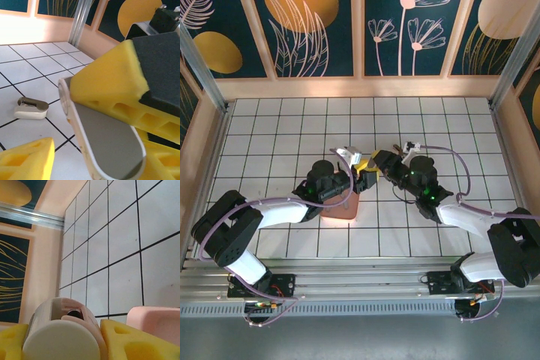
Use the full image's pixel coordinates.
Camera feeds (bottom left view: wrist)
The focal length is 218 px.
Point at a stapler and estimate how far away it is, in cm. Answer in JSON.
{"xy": [63, 345], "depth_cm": 6.8}
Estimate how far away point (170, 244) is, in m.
0.301
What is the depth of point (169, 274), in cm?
29.3
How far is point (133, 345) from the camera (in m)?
0.069
